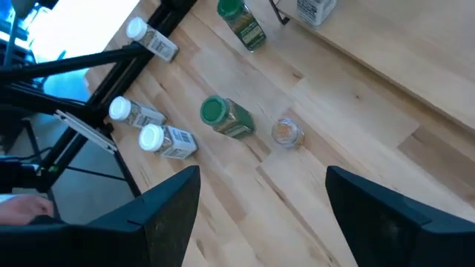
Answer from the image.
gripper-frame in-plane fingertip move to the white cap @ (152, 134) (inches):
6.3 to the left, 3.3 down
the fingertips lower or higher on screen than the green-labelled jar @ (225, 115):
lower
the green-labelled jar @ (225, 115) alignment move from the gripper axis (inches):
1.3 to the left, 1.6 down
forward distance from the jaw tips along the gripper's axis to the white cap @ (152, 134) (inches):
10.9
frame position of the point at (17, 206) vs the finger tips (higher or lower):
lower
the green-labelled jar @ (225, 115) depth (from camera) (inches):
13.6
